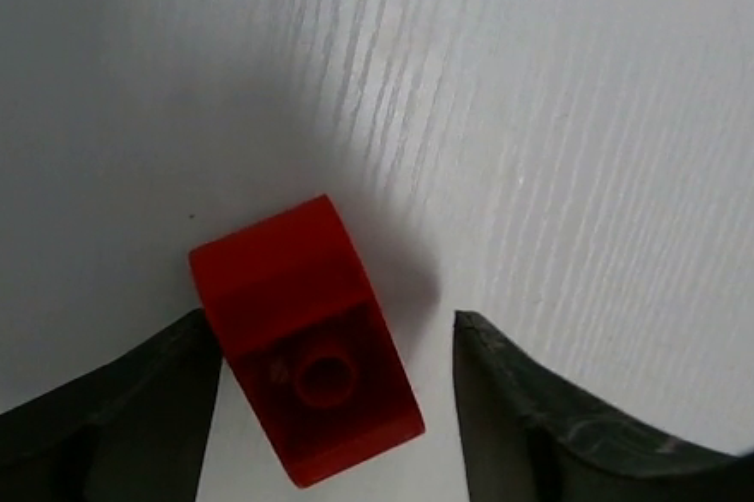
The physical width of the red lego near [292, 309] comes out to 1.2 inches.
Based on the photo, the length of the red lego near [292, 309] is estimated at 2.2 inches.
